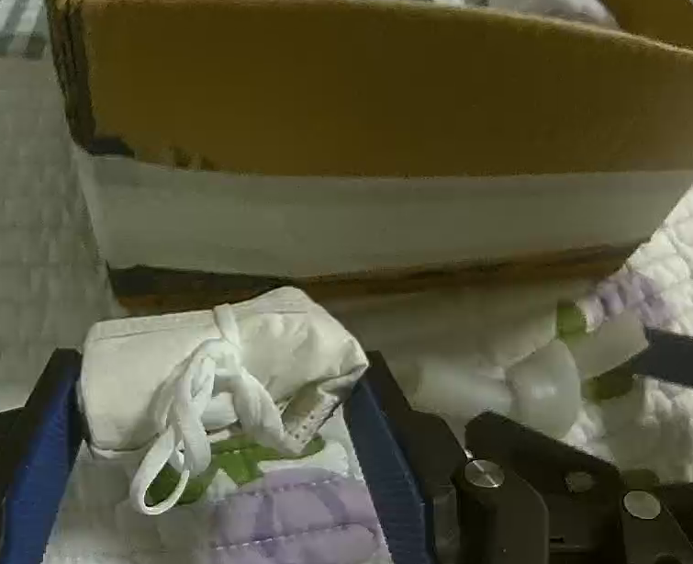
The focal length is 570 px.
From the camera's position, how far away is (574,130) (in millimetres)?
125

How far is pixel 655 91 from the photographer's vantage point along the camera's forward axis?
12.1 cm

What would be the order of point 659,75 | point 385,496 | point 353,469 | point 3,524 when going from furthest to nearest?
point 353,469 > point 659,75 > point 385,496 > point 3,524

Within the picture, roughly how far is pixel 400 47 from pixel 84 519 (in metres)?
0.125

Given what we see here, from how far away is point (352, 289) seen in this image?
0.534ft

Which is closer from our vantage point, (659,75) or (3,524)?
(3,524)

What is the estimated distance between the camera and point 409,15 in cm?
9.0

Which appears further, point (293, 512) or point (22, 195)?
point (22, 195)

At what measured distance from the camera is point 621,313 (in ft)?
0.651

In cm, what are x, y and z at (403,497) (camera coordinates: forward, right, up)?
(8.7, 1.0, -3.5)

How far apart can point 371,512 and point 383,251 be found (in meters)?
0.068

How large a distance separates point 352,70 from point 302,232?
4.5cm

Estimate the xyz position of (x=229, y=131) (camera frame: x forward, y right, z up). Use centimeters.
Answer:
(10.0, -2.1, 2.8)

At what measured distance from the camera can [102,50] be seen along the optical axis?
8.1 centimetres

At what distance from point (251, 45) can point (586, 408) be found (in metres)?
0.154

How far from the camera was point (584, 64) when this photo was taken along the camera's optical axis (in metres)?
0.108

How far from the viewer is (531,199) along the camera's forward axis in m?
0.143

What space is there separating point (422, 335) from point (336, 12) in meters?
0.111

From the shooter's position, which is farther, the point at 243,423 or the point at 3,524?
the point at 243,423

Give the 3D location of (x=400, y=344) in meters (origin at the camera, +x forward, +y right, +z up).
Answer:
(0.172, 0.017, -0.019)

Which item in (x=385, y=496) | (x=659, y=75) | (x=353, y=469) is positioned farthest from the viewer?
(x=353, y=469)

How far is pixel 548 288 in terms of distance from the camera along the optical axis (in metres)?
0.197
